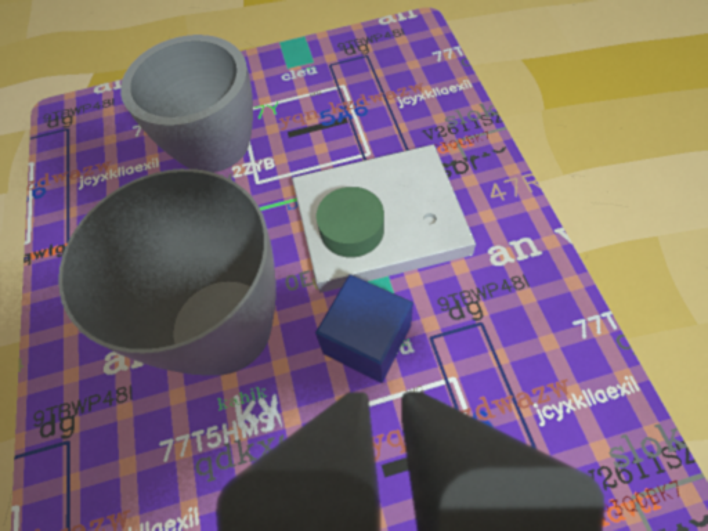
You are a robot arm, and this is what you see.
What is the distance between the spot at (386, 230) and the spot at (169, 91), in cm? 14 cm
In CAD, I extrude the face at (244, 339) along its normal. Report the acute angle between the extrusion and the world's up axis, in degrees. 81°
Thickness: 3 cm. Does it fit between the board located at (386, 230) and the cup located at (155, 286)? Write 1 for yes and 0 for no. 0
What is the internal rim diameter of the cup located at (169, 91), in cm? 5 cm
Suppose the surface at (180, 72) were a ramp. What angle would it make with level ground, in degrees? 82°
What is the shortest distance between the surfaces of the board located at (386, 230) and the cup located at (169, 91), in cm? 3 cm
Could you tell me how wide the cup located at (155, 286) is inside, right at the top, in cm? 7 cm
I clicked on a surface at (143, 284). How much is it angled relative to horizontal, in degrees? 78°
